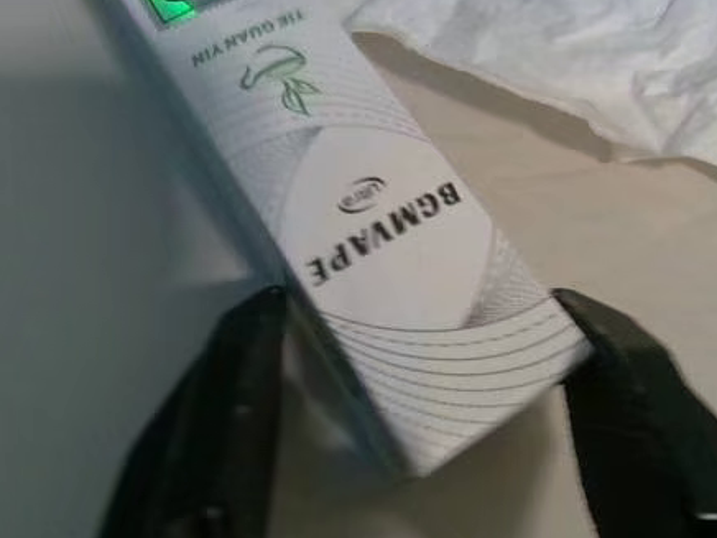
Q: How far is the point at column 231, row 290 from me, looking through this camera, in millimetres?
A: Roughly 124 millimetres
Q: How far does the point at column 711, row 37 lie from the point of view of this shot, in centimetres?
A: Roughly 14.3 centimetres
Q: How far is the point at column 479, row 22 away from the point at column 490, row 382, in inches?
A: Roughly 3.3 inches
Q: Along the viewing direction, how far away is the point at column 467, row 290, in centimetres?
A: Roughly 9.7 centimetres
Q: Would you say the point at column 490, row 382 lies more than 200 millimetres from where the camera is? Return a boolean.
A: False
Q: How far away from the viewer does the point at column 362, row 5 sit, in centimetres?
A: Roughly 14.4 centimetres
